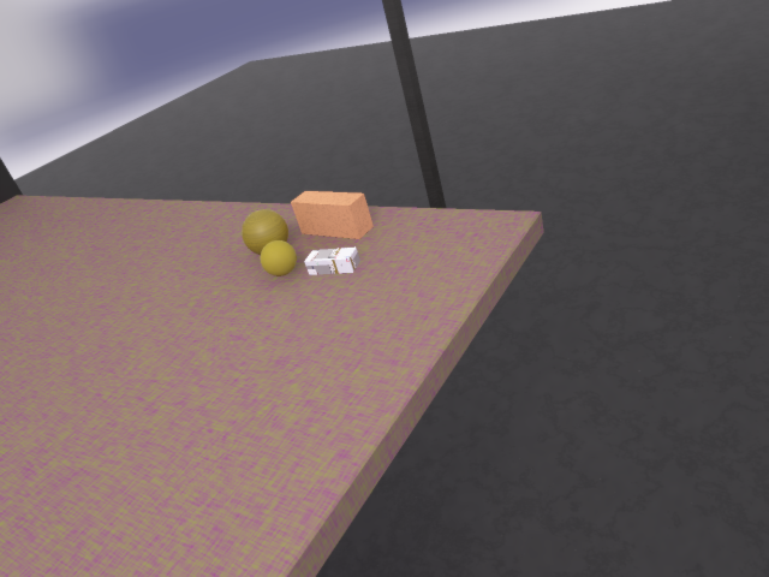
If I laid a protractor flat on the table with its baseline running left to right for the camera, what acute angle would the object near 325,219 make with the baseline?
34 degrees.
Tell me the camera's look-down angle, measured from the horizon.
31 degrees.
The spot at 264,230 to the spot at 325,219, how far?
7.5 cm.
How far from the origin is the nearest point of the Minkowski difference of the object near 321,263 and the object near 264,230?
5.7 cm.
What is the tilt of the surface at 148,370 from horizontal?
0 degrees.
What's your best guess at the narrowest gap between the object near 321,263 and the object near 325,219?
5.1 cm.
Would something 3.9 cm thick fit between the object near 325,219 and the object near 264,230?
No.
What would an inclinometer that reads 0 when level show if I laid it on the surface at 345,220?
90 degrees.
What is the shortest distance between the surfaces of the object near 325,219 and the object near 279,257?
6.4 cm.
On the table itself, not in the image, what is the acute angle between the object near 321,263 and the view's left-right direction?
18 degrees.
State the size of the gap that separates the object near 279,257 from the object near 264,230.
1.7 cm.
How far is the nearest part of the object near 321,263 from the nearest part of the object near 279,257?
1.6 cm.
